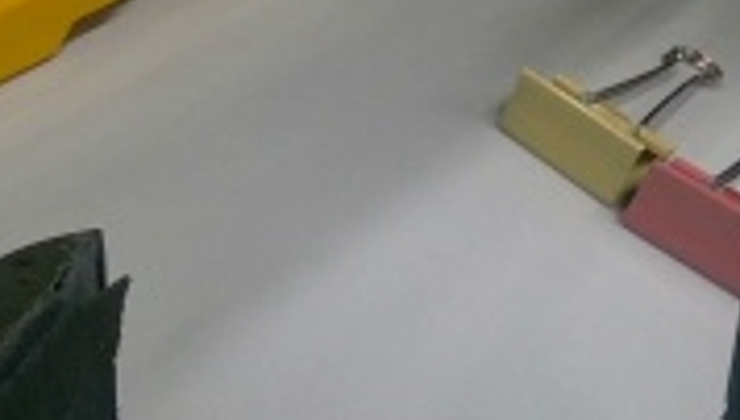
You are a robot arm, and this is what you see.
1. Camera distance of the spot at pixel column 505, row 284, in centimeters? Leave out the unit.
23.1
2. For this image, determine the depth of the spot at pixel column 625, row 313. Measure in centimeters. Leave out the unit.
22.8
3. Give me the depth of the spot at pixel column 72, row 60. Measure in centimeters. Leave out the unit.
27.7
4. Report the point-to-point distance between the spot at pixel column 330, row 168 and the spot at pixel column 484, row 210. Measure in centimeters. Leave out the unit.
4.4
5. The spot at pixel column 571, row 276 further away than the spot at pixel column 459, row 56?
no
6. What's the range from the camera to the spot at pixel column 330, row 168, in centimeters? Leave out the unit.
25.5
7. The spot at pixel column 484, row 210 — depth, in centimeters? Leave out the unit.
24.9
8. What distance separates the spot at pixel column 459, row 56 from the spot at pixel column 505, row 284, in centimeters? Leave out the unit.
9.4
